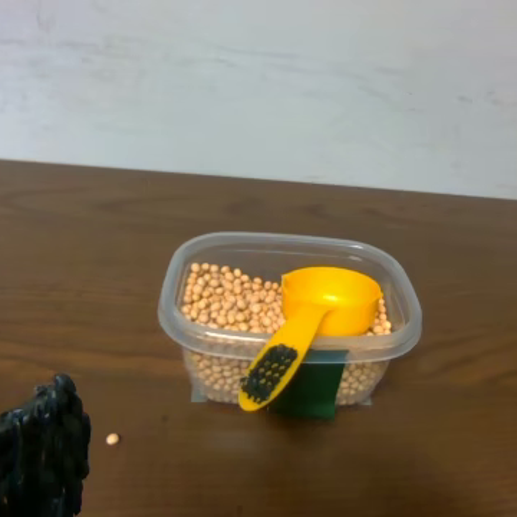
From the end effector fingertips to the yellow scoop located at (332, 295) it is 213 millimeters.
